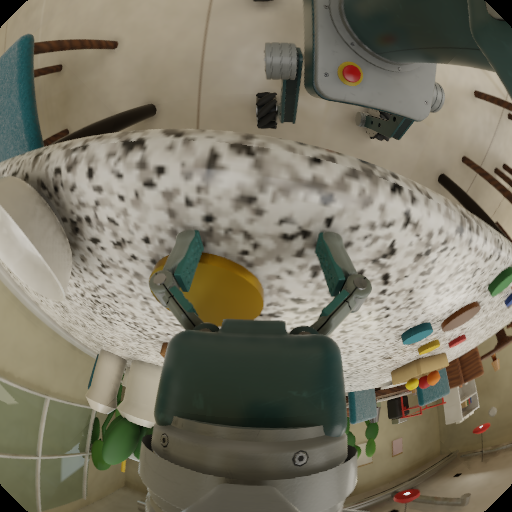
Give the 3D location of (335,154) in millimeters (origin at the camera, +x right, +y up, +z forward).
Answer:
(44, 56, 99)

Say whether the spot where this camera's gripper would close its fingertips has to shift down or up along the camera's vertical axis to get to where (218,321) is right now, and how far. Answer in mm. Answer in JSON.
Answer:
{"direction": "down", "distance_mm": 71}

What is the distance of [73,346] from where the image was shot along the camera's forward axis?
165.9 centimetres

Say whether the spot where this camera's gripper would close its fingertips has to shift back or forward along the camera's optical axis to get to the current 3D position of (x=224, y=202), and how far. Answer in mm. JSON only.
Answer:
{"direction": "back", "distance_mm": 17}

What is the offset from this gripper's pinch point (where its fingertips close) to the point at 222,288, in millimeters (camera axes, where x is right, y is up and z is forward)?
(-26, -33, 23)

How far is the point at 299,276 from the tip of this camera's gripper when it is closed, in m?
0.043

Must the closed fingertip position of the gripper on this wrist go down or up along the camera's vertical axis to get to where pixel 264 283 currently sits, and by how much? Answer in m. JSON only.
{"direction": "down", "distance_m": 0.030}

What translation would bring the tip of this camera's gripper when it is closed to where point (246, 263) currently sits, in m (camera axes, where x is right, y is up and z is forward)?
(-0.009, -0.015, 0.015)

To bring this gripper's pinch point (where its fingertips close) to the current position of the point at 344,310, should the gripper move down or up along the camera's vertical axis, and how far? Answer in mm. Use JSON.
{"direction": "down", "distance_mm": 33}

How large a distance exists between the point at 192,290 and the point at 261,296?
0.168ft

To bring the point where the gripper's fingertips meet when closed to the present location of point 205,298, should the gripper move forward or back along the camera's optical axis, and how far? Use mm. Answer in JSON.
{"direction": "forward", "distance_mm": 34}

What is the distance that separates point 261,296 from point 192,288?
51 millimetres

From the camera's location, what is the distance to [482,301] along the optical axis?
17.3 cm

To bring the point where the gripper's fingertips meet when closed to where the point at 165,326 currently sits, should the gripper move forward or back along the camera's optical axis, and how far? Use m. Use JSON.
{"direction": "forward", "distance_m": 0.111}

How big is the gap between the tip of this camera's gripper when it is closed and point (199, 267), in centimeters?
4.3

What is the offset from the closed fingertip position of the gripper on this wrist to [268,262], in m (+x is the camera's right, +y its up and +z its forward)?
(0.005, -0.015, 0.014)

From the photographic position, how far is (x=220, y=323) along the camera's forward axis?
7.31 inches

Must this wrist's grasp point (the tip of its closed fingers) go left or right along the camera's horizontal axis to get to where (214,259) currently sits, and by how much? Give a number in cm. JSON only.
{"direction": "left", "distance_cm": 2.9}

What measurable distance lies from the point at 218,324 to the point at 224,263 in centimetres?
8.6

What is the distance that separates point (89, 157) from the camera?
85 mm
